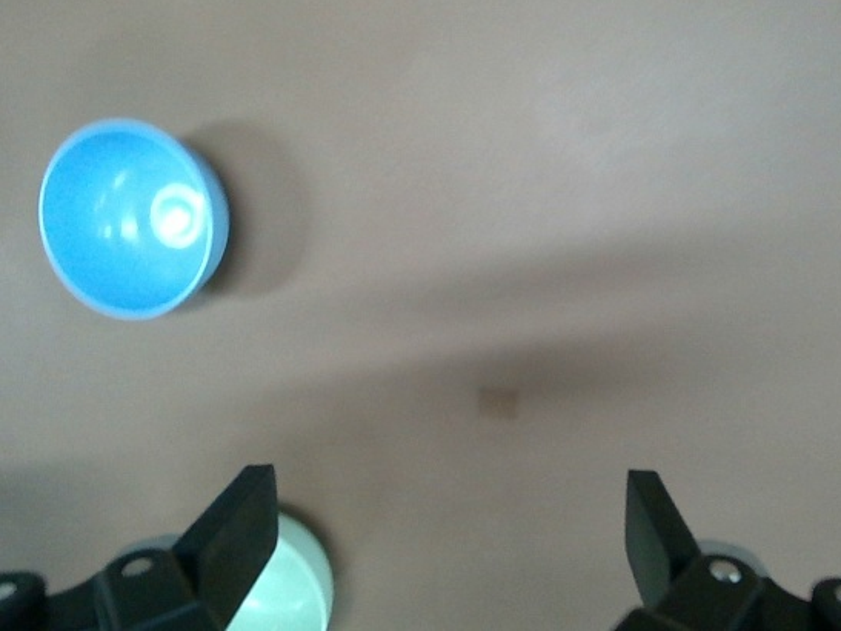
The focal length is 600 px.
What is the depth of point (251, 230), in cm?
45.5
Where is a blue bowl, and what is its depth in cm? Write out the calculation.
Location: (131, 203)
Endpoints: (48, 167), (209, 274)
Apparent span = √((209 − 48)² + (274 − 167)²) = 193 px
True span ≈ 12.9 cm
Distance = focal length × true span ÷ apparent span = 600 × 12.9 ÷ 193 = 40.1 cm
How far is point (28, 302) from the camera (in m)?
0.492
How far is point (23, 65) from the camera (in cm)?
46.5
